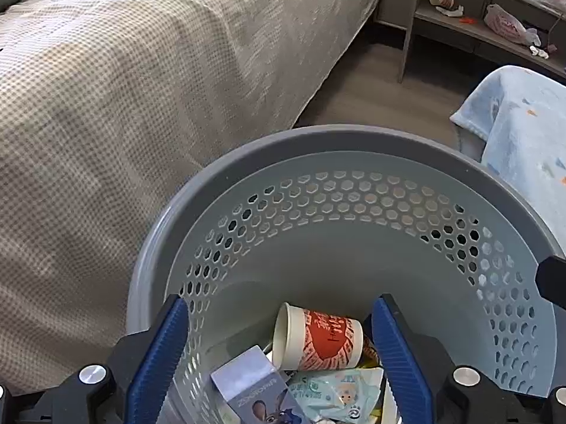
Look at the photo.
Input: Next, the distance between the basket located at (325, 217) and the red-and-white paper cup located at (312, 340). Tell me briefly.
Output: Roughly 116 mm.
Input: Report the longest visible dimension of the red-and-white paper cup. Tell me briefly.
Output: Best guess, 90 mm.
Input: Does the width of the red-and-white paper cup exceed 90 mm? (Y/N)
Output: N
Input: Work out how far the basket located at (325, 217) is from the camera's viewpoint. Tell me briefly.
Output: Around 310 mm.
